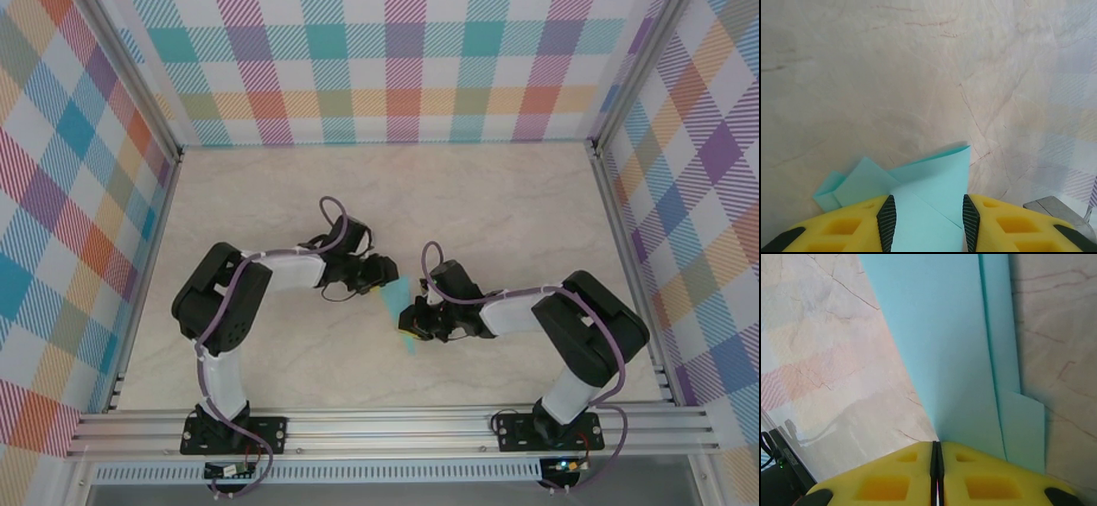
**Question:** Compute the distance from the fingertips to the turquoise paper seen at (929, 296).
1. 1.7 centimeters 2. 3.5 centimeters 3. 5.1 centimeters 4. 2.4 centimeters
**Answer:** 3. 5.1 centimeters

